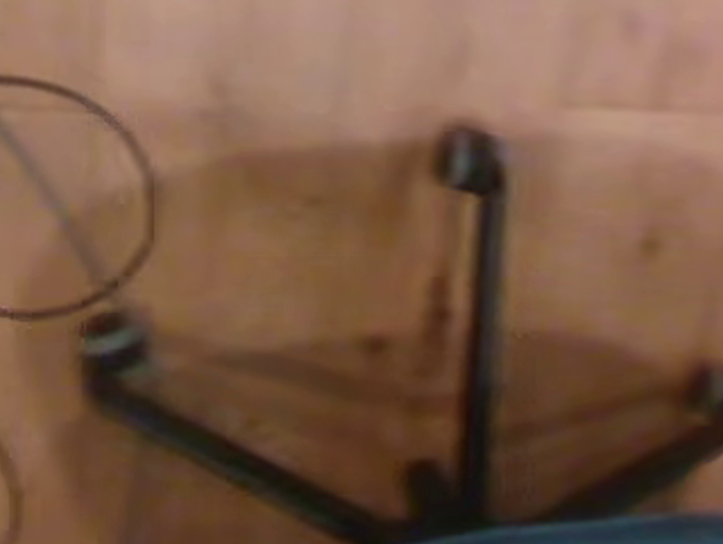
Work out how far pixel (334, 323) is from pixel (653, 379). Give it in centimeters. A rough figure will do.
25
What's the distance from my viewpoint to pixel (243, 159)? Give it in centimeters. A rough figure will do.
88
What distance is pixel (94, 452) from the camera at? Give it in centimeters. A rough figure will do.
101
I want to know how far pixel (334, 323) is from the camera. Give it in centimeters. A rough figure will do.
96
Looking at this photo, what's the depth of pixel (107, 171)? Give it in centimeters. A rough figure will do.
87
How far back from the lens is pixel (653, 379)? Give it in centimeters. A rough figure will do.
103
